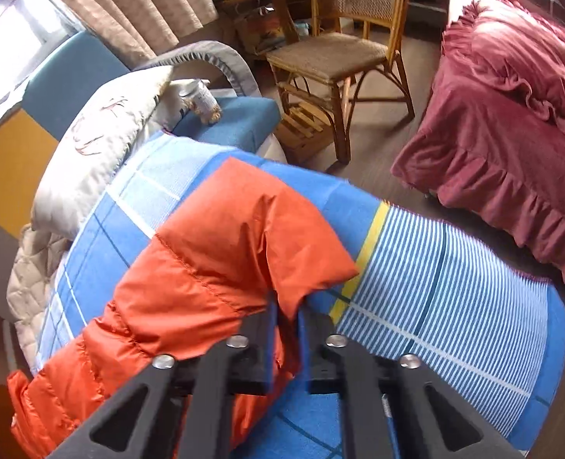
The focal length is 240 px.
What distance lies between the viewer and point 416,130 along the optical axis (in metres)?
0.77

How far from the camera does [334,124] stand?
0.67 meters

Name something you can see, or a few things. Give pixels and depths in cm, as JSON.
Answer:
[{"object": "bed", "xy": [459, 280], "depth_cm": 11.5}]

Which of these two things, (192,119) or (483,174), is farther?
(192,119)

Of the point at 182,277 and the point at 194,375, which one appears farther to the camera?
the point at 182,277

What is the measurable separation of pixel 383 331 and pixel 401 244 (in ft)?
0.18

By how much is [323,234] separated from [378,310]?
0.186ft

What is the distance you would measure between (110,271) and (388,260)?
25.6 cm

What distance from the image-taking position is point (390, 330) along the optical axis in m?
0.12

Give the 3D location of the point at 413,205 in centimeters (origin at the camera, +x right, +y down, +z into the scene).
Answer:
(38.6, -7.4, 63.2)

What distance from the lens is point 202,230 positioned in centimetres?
13.7

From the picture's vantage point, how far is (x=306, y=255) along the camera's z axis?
0.11m

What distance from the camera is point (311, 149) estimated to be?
0.78 metres

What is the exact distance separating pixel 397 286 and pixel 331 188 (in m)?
0.08

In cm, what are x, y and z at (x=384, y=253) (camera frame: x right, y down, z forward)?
(6.3, 1.4, 13.8)

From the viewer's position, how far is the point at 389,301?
0.411 ft

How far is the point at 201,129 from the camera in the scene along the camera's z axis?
53.5 cm

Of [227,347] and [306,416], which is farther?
[306,416]
